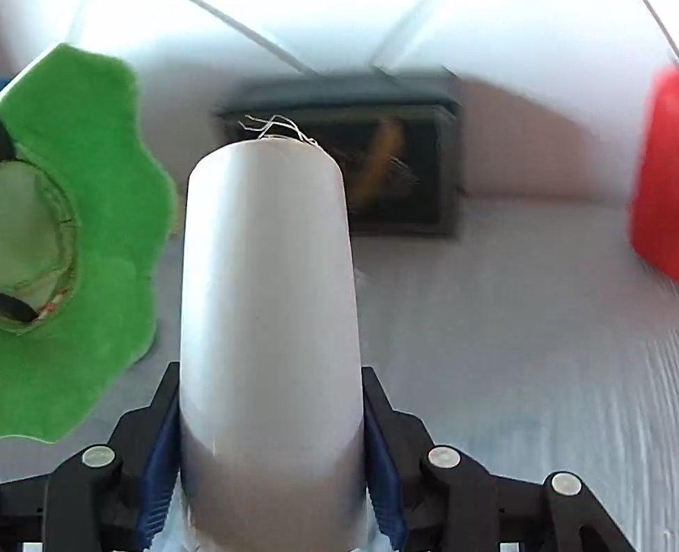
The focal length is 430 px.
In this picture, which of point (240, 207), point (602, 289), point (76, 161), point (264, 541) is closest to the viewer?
point (264, 541)

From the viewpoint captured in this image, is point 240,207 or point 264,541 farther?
point 240,207

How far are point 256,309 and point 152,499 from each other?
0.047 meters

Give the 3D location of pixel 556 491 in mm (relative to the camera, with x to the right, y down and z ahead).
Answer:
(45, 42, 70)

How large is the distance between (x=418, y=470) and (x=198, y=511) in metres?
0.049

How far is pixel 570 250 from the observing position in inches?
19.47

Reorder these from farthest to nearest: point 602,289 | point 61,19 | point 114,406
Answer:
point 61,19
point 602,289
point 114,406

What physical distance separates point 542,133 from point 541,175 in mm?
67

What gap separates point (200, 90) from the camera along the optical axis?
0.594 metres

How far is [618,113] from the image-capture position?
0.488 m

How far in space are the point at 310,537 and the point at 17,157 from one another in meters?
0.225

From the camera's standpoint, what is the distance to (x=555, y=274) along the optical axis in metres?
0.468

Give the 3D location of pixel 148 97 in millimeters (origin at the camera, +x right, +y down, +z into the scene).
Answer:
(-307, -297, 613)

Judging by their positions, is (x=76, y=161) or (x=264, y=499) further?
(x=76, y=161)

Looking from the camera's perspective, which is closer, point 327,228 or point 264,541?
point 264,541

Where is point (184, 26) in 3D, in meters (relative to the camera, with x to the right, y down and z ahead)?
(-0.215, -0.369, 0.522)

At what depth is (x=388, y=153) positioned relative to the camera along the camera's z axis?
18.67 inches

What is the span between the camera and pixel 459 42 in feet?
1.592

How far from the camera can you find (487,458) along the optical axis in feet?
1.063

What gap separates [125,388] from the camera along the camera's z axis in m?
0.408

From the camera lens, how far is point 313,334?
96 mm

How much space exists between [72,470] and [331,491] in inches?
2.10

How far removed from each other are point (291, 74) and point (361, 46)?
0.362ft
